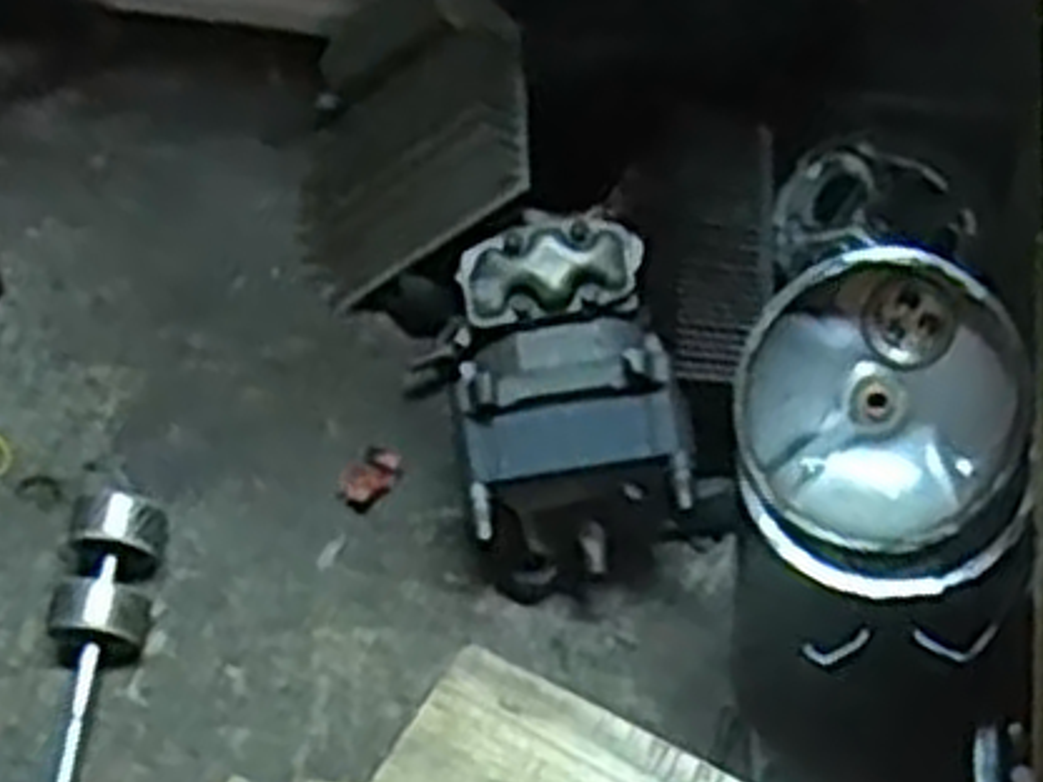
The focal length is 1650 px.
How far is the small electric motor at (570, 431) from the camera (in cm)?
78.8
